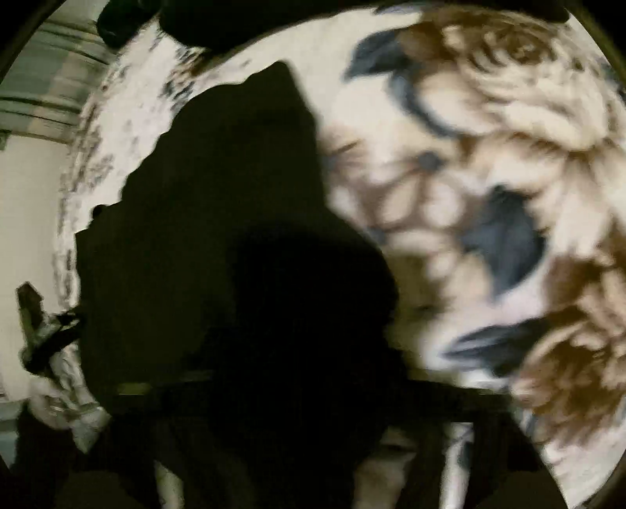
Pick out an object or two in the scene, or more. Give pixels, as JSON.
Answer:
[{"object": "floral blanket", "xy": [488, 176]}, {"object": "pale floor", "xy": [27, 204]}]

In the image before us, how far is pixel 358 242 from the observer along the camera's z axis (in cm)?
8.8

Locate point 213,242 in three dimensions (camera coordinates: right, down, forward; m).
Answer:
(-0.049, -0.012, 0.111)

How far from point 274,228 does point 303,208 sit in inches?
0.59

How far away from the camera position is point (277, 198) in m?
0.10

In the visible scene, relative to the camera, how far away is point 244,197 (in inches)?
4.08

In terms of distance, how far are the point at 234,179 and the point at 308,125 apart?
1.72 inches

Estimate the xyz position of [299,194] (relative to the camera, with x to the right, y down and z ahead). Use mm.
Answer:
(-5, -29, 95)

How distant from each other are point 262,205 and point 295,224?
1.8 cm

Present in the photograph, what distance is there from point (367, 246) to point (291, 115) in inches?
2.79

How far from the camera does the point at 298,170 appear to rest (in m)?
0.10

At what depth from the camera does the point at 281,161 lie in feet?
0.32

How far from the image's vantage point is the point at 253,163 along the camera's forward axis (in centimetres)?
10.2

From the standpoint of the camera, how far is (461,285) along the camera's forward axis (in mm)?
70

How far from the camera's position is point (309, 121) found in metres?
0.09
